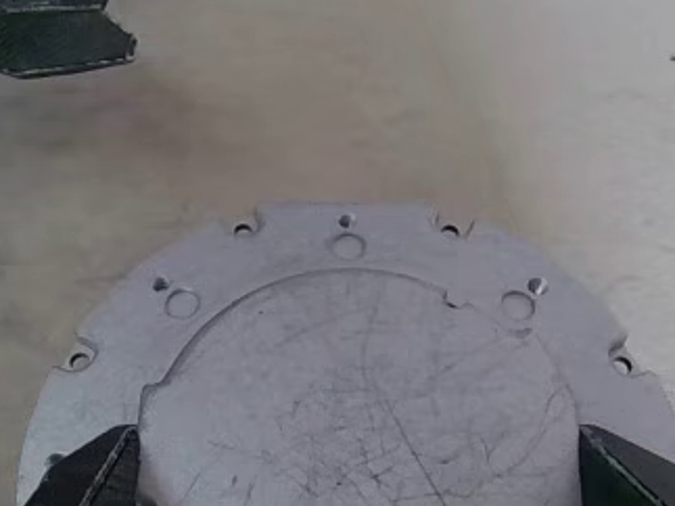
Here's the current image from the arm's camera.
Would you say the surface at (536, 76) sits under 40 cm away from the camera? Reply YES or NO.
YES
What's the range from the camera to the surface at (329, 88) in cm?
Looks like 19.0 cm.
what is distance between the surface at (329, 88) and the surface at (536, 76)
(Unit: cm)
Somewhere around 4.8 cm.
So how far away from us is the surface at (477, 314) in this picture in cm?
The surface at (477, 314) sits about 11.2 cm away.
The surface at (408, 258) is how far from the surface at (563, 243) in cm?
They're about 5.8 cm apart.
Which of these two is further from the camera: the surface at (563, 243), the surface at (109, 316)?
I'd go with the surface at (563, 243).
